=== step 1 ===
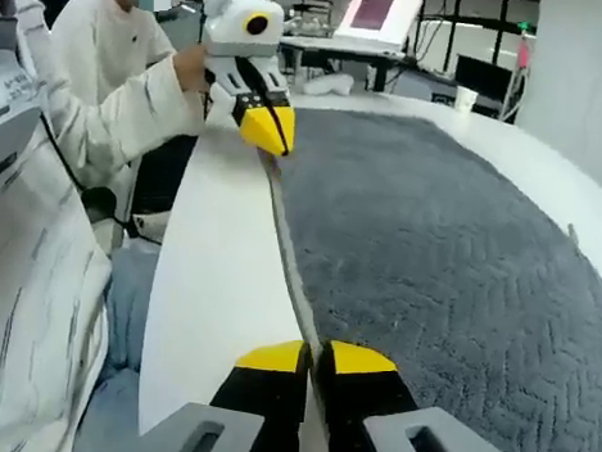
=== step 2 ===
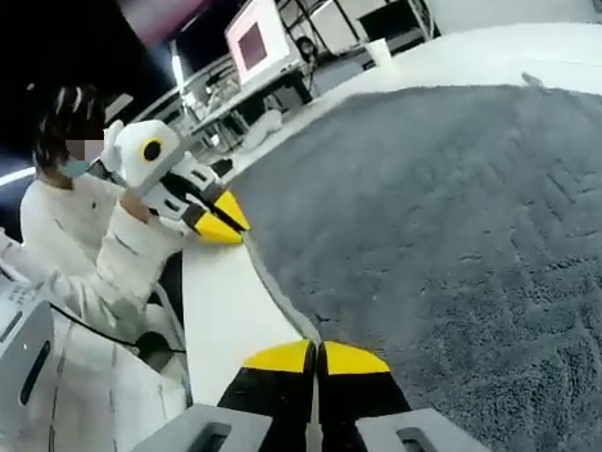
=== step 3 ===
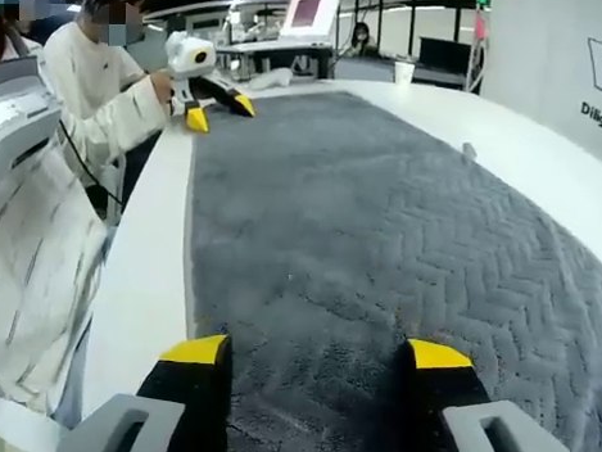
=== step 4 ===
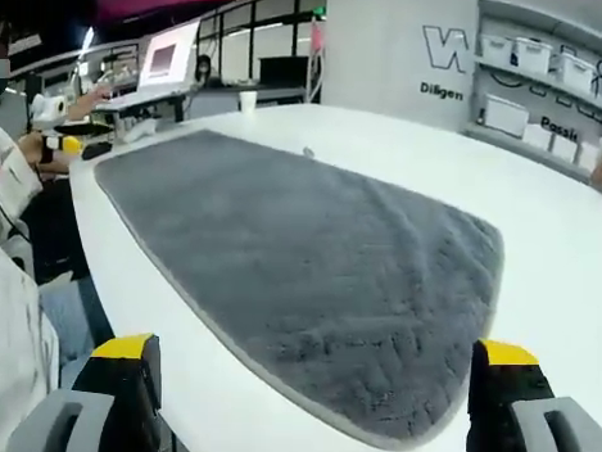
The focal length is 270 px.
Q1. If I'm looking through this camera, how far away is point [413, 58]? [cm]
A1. Looks like 222.6cm.

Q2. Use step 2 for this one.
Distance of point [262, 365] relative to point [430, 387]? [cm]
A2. Around 6.4cm, point to point.

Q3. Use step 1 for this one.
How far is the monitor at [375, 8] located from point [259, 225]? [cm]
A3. The distance is about 74.0cm.

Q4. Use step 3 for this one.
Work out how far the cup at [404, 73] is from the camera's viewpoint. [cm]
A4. Roughly 79.1cm from the viewpoint.

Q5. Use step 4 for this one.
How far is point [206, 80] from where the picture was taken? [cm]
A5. Roughly 291.0cm.

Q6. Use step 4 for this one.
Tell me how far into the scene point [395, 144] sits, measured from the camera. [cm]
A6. Roughly 66.3cm.

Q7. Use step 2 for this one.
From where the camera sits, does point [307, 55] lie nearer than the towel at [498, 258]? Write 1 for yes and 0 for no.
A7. 0

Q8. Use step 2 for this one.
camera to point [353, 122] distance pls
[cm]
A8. Somewhere near 37.5cm.

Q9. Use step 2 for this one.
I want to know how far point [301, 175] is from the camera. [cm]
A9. The depth is 31.6cm.

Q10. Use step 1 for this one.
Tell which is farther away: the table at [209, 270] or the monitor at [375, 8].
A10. The monitor, by depth.

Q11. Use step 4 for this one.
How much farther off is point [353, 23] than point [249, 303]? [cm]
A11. Approximately 213.9cm.

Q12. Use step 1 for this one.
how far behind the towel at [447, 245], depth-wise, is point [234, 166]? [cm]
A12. It's 7.7cm farther away.

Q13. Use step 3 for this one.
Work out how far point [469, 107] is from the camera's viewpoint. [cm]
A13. Close to 65.1cm.

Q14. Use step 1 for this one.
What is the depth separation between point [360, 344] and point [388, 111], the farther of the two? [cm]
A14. Approximately 39.0cm.

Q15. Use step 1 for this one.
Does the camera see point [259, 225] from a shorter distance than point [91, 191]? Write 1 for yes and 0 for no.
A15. 1

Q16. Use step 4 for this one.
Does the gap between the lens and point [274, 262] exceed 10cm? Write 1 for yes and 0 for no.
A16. 1

